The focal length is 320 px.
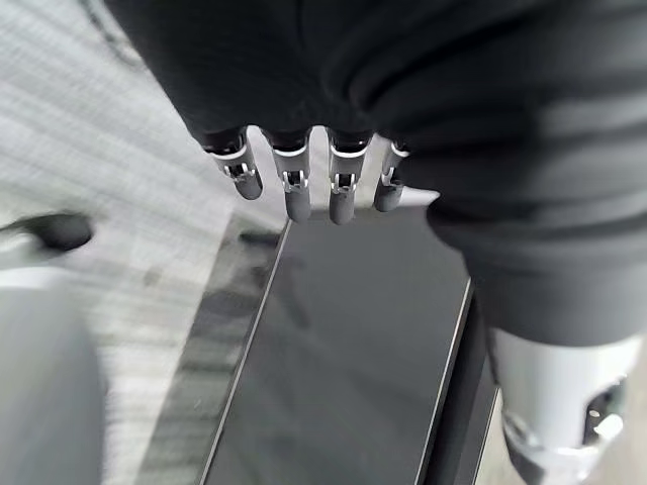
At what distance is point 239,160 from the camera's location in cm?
14.2

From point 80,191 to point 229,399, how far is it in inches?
16.96

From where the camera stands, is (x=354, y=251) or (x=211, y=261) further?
(x=211, y=261)

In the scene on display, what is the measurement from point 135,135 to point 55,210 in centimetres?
18.4

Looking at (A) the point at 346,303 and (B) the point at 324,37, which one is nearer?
(B) the point at 324,37

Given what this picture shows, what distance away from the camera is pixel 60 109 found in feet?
1.638

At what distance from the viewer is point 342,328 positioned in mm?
406

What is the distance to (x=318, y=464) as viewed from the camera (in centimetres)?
36.8

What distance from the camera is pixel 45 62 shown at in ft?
1.573

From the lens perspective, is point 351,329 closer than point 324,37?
No

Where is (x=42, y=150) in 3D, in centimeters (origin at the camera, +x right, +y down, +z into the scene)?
(-45.0, -17.6, 49.3)

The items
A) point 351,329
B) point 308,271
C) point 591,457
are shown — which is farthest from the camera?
point 308,271

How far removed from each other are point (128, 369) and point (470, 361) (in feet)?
2.072

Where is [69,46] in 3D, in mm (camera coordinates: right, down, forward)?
(-414, -342, 495)

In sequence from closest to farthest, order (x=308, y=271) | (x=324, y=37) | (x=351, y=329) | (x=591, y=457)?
(x=324, y=37)
(x=591, y=457)
(x=351, y=329)
(x=308, y=271)

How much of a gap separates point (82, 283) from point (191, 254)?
0.622 feet

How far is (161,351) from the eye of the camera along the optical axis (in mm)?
659

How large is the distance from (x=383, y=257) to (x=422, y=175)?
338mm

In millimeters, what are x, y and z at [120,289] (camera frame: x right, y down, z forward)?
(-392, 51, 594)

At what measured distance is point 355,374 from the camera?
372 millimetres

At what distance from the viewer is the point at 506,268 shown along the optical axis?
0.062 m

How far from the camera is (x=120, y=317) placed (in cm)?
60.2

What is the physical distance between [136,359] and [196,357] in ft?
0.390
